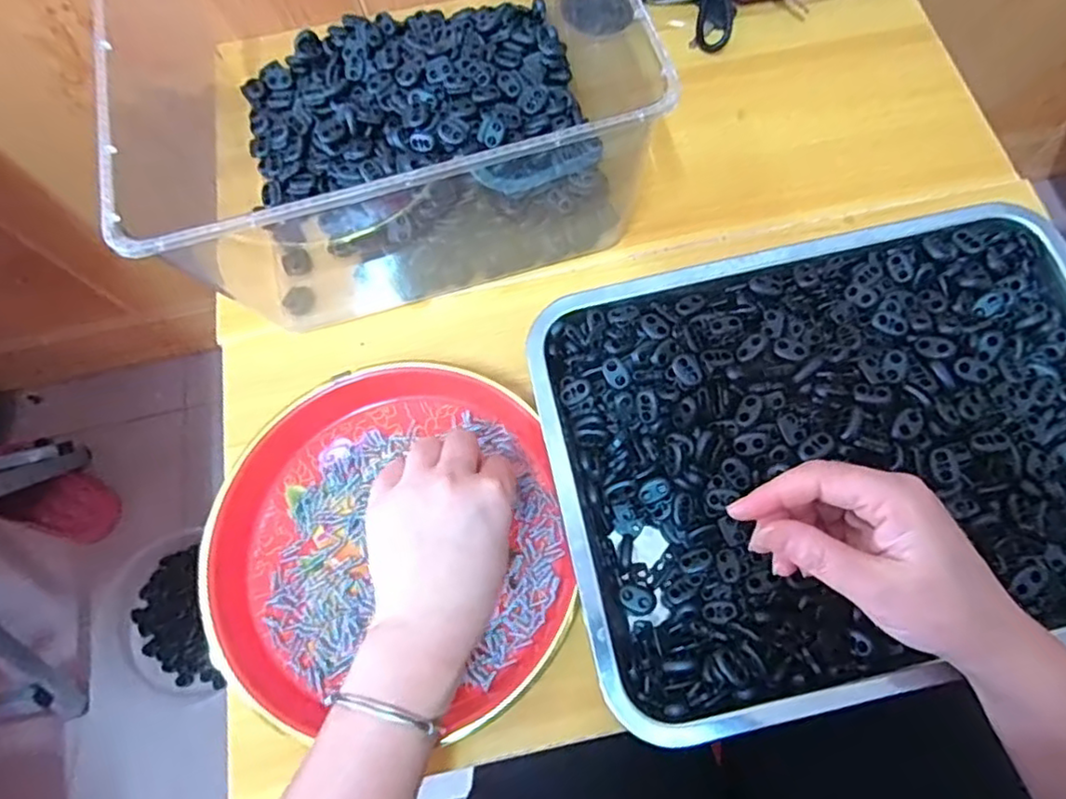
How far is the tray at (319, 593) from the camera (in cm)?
38.9
